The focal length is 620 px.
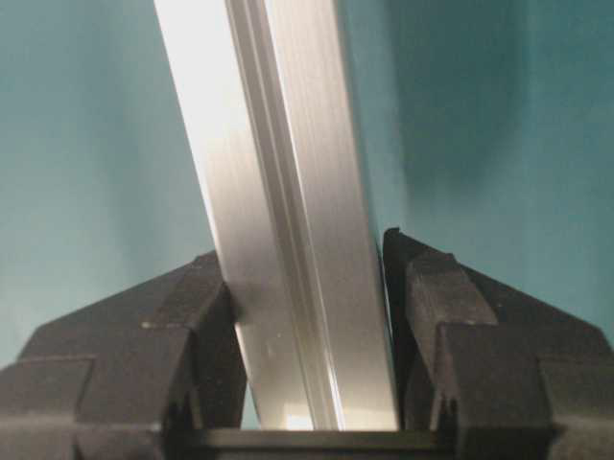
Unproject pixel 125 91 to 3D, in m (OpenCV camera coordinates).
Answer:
(-0.067, -0.056, 0.235)

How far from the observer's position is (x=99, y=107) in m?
0.238

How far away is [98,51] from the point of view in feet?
0.755

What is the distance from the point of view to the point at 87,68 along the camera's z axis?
23.3cm

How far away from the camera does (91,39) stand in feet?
0.750

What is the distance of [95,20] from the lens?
0.742 ft

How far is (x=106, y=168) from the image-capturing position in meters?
0.247

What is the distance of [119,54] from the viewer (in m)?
0.229

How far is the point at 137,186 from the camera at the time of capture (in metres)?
0.249

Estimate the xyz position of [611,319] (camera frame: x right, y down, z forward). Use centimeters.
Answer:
(11.8, 3.1, 23.9)
